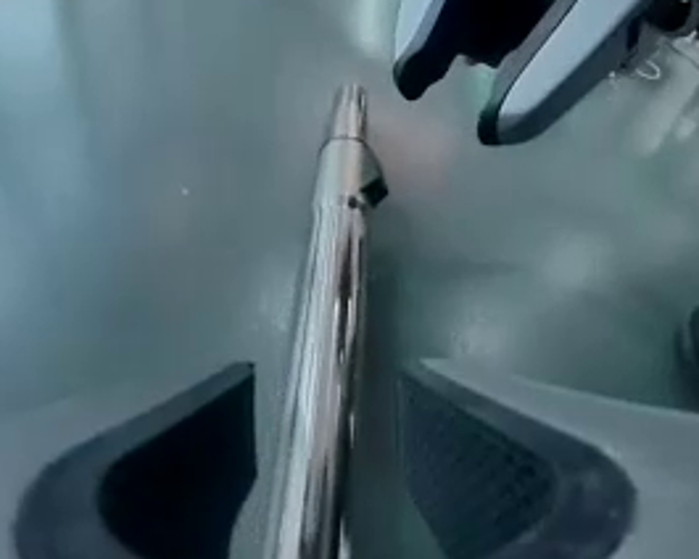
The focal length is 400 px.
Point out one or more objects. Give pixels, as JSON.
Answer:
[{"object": "tube", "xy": [331, 278]}]

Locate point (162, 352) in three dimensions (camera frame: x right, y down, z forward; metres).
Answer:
(-0.093, 0.039, 0.194)

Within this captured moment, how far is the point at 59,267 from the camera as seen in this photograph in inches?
7.75

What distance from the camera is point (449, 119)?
0.39 m

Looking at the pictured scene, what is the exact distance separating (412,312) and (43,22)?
19.33 inches

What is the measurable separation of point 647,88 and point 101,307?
1.02 metres

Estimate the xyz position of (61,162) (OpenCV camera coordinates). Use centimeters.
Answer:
(-20.2, -7.2, 23.3)

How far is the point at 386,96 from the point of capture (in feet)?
1.27

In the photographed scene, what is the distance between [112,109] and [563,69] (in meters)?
0.32

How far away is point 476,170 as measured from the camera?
1.144 ft

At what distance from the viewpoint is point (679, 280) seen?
0.33 metres

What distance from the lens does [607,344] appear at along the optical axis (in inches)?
10.65

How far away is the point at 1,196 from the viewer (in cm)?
20.5

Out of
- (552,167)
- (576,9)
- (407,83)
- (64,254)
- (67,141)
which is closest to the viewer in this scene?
(576,9)

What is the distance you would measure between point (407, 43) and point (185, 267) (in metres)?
0.17

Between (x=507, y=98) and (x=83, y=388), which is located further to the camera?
(x=83, y=388)

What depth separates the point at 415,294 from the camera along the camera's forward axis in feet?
0.85

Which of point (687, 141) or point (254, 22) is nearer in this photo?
point (254, 22)
